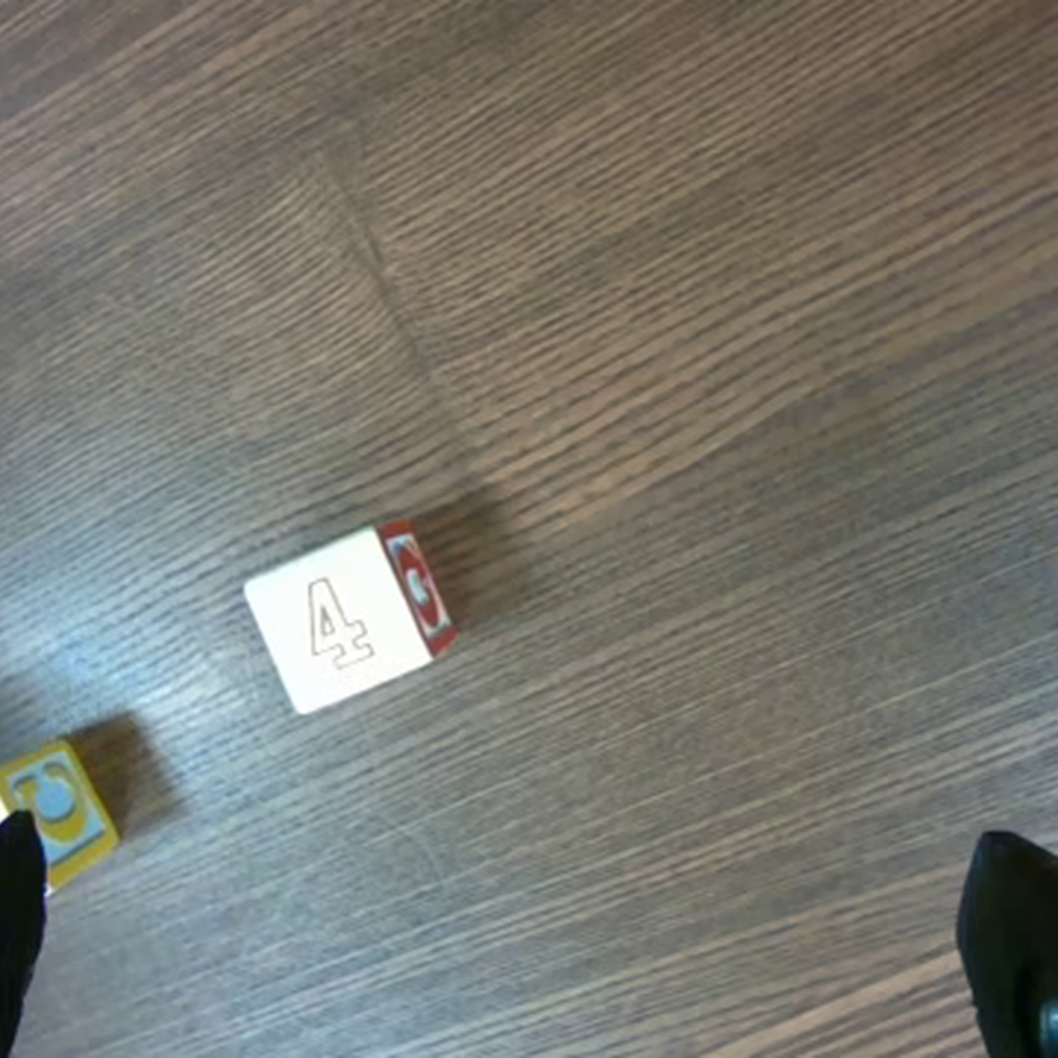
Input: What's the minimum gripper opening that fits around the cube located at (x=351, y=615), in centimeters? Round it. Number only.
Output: 4
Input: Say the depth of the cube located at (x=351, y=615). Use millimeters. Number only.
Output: 188
